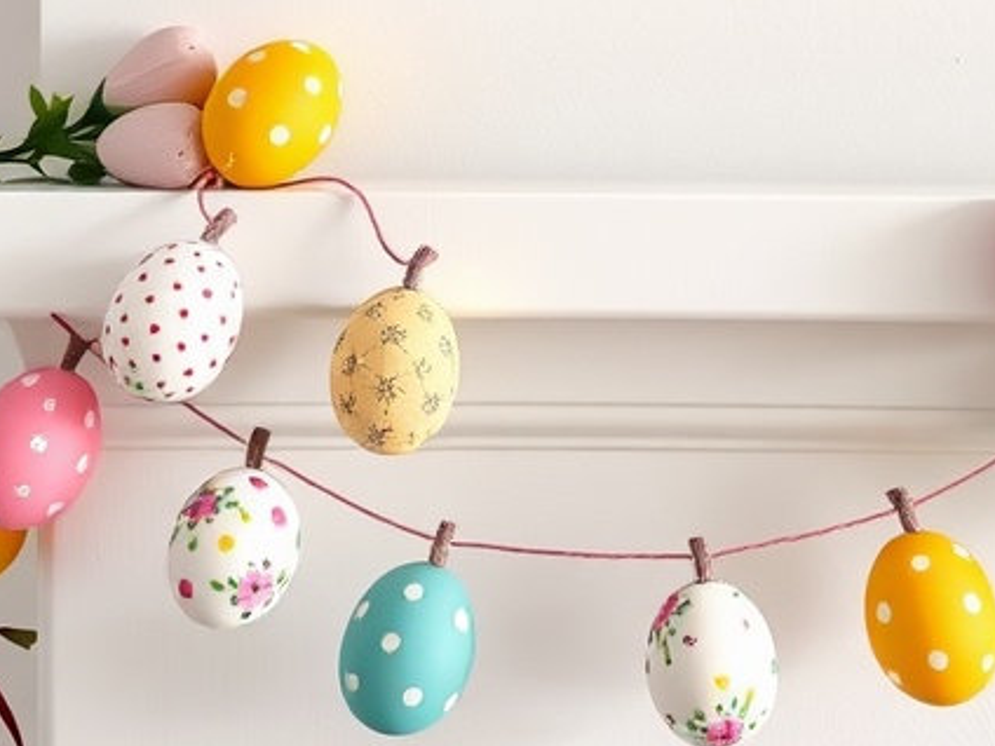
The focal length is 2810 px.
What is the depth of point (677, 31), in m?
1.176
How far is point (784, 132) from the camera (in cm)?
117.4
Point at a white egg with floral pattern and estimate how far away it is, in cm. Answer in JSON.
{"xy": [709, 662], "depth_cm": 104.7}
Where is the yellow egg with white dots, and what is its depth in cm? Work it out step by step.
Position in the image: (932, 618)
Opposite edges: (906, 533), (958, 704)
Size in pixels = √((958 − 906)² + (704 − 533)²) = 179 px
Actual size ≈ 6.8 cm
Distance = focal length × actual size ÷ size in pixels = 2810 × 6.8 ÷ 179 = 106.7 cm
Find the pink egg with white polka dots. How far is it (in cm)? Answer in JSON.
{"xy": [31, 449], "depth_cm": 107.7}
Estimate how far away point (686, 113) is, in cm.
117.5
